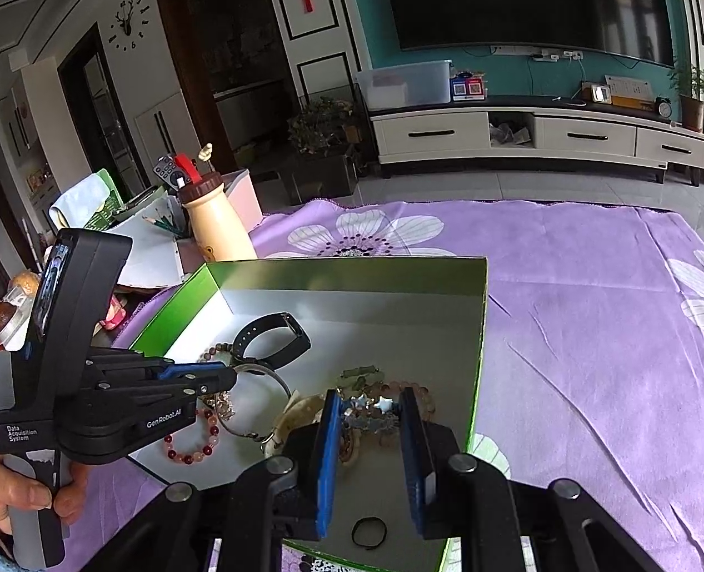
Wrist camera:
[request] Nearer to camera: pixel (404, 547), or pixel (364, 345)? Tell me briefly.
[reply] Pixel (404, 547), I think.
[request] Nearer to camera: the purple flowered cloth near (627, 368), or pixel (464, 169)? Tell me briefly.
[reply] The purple flowered cloth near (627, 368), I think.
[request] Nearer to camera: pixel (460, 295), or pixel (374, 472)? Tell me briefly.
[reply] Pixel (374, 472), I think.
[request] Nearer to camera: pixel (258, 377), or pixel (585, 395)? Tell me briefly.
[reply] Pixel (585, 395), I think.
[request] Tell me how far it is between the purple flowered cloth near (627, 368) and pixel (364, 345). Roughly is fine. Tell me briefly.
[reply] Looks like 22 centimeters.
